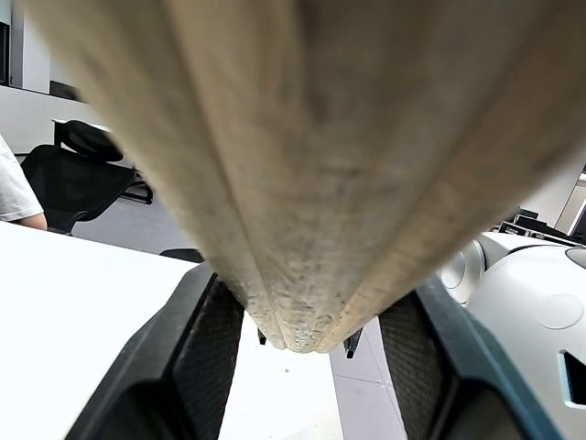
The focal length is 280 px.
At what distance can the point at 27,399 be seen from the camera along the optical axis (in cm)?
30.4

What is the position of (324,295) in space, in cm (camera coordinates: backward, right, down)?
(-6.4, 0.6, 1.3)

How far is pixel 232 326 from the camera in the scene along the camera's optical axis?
0.08 m

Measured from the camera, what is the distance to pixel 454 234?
43 mm

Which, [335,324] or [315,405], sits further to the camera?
[315,405]

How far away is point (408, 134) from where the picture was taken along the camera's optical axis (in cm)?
3.2

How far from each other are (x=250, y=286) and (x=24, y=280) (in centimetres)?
62.6

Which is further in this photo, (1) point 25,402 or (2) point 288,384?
(2) point 288,384

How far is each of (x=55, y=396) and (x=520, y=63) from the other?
0.47 m

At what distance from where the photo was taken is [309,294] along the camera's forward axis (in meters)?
0.06

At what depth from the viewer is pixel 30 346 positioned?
365mm

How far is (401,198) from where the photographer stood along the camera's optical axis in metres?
0.04

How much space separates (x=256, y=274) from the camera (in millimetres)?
61

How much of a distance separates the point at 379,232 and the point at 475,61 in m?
0.03

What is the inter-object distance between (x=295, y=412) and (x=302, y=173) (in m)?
0.44

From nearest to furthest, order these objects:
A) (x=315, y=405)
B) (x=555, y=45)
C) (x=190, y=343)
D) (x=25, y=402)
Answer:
(x=555, y=45) < (x=190, y=343) < (x=25, y=402) < (x=315, y=405)

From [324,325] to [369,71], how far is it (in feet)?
0.23

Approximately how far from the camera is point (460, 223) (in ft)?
0.14

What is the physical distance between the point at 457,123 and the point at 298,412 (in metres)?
0.45

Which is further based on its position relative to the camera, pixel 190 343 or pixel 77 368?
pixel 77 368

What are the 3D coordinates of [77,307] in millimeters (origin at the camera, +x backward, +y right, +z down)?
(-455, -365, 115)

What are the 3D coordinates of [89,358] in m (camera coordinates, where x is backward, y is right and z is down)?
(-0.376, -0.287, 0.165)

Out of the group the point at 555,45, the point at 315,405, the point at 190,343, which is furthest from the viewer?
the point at 315,405
